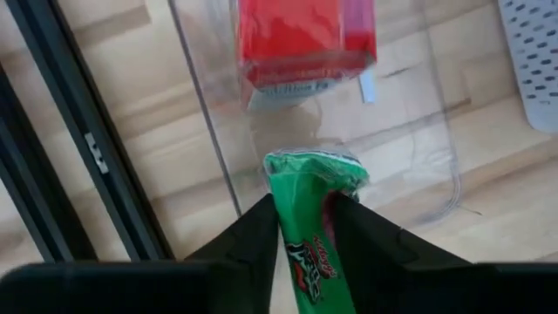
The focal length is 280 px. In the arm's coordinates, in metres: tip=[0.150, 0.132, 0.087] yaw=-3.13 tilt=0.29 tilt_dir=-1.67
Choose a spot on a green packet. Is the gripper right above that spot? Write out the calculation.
Green packet: pixel (309, 173)
Going straight down, the gripper lands at: (307, 208)
Offset right in the image ≈ -0.002 m
Offset up in the image ≈ 0.015 m
Image right, in the arm's axes = (cos(yaw), sin(yaw)) = (cos(-3.13), sin(-3.13)) = (-1.000, -0.012)
Image up, in the arm's axes = (-sin(yaw), cos(yaw)) = (0.012, -1.000)
Move = offset right × image right + offset up × image up = -0.002 × (-1.000, -0.012) + 0.015 × (0.012, -1.000) = (0.002, -0.015) m
Goal = tip + move = (0.150, 0.132) + (0.002, -0.015) = (0.152, 0.117) m
Distance to move = √(0.002² + (-0.015)²) = 0.015 m
Lined up (within 0.02 m)? 0.015 < 0.02, so yes
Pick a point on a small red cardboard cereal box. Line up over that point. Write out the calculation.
Small red cardboard cereal box: pixel (307, 38)
Going straight down, the gripper lands at: (307, 208)
Offset right in the image ≈ -0.004 m
Offset up in the image ≈ 0.053 m
Image right, in the arm's axes = (cos(yaw), sin(yaw)) = (cos(-3.13), sin(-3.13)) = (-1.000, -0.012)
Image up, in the arm's axes = (-sin(yaw), cos(yaw)) = (0.012, -1.000)
Move = offset right × image right + offset up × image up = -0.004 × (-1.000, -0.012) + 0.053 × (0.012, -1.000) = (0.005, -0.053) m
Goal = tip + move = (0.150, 0.132) + (0.005, -0.053) = (0.155, 0.079) m
Distance to move = √(0.005² + (-0.053)²) = 0.053 m
Already lined up (within 0.02 m)? 0.053 ≥ 0.02, so no
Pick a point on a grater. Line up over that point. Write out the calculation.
Grater: pixel (529, 17)
Going straight down, the gripper lands at: (307, 208)
Offset right in the image ≈ 0.153 m
Offset up in the image ≈ 0.107 m
Image right, in the arm's axes = (cos(yaw), sin(yaw)) = (cos(-3.13), sin(-3.13)) = (-1.000, -0.012)
Image up, in the arm's axes = (-sin(yaw), cos(yaw)) = (0.012, -1.000)
Move = offset right × image right + offset up × image up = 0.153 × (-1.000, -0.012) + 0.107 × (0.012, -1.000) = (-0.152, -0.109) m
Goal = tip + move = (0.150, 0.132) + (-0.152, -0.109) = (-0.002, 0.023) m
Distance to move = √((-0.152)² + (-0.109)²) = 0.187 m
Already lined up (within 0.02 m)? 0.187 ≥ 0.02, so no
